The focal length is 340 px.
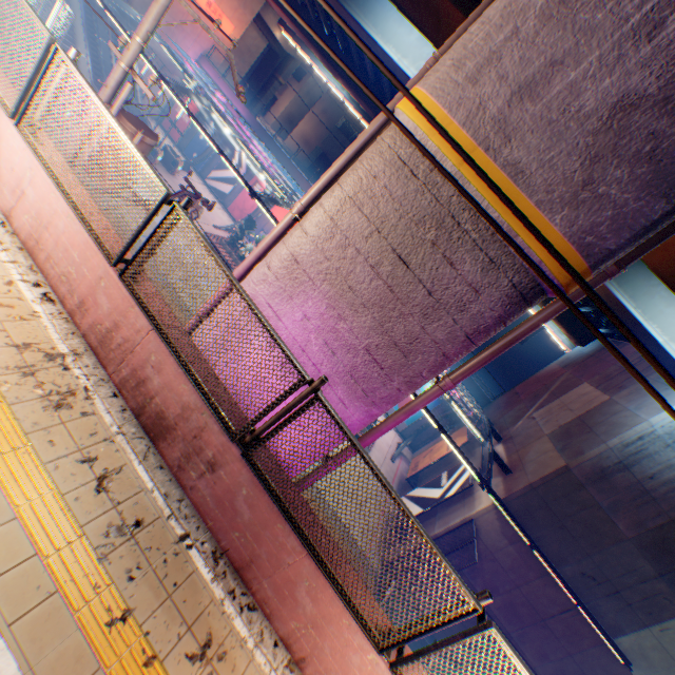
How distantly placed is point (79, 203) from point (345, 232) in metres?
3.51

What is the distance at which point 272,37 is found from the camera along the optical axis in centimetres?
3403

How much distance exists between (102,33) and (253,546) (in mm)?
35625

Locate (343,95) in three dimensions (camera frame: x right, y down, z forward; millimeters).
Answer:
(522, -21785, 30375)

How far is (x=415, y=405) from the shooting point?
216 inches

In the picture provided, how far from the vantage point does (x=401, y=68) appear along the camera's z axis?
13172 mm

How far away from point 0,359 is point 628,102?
708 cm

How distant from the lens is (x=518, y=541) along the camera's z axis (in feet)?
44.0

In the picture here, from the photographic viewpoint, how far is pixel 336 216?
15.7 ft

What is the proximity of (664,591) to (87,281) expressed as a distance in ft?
63.1

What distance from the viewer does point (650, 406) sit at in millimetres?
12117

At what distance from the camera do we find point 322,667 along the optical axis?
3605 millimetres

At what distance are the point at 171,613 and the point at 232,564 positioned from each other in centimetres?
77

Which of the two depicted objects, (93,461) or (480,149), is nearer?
(93,461)

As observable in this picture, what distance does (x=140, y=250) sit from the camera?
381cm

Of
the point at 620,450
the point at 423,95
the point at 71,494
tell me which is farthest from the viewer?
the point at 620,450

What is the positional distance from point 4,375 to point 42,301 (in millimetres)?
1235

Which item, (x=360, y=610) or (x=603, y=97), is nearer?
(x=360, y=610)

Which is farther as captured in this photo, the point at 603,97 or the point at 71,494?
the point at 603,97

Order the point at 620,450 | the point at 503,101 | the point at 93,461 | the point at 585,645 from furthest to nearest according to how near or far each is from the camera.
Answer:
the point at 585,645 > the point at 620,450 > the point at 503,101 > the point at 93,461

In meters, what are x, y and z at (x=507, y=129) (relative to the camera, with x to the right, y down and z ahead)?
(1.99, -2.43, 3.94)

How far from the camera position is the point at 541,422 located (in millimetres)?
16609

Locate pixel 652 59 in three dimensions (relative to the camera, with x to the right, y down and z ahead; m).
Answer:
(3.23, -2.85, 3.46)
